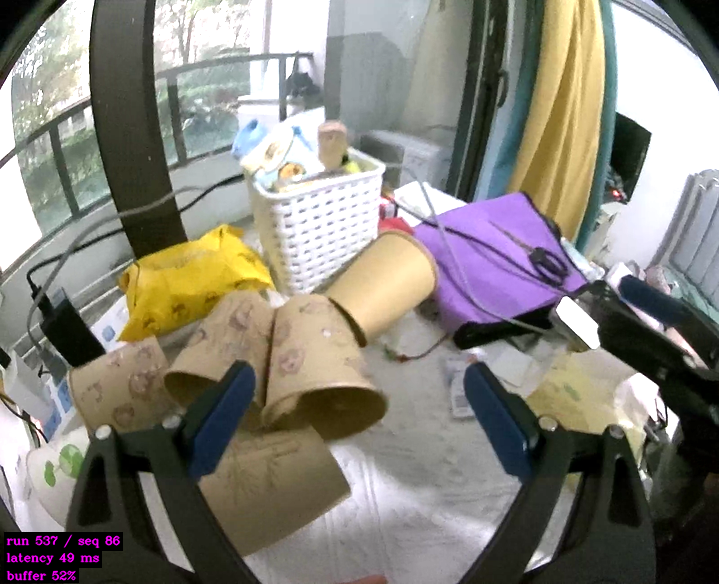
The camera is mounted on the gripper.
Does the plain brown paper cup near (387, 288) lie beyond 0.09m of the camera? yes
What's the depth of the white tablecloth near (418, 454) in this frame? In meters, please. 0.16
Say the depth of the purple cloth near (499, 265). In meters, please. 0.24
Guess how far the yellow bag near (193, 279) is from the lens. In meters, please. 0.18
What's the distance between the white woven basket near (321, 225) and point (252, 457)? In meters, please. 0.16
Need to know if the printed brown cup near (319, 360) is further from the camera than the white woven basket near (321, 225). no
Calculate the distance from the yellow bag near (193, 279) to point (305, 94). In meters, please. 0.32
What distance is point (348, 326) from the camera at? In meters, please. 0.18
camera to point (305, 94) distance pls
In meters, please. 0.32
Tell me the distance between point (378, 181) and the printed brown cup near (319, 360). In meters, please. 0.14
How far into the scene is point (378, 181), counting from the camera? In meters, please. 0.20
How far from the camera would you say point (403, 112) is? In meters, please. 0.52
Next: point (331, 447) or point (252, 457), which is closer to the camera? point (252, 457)
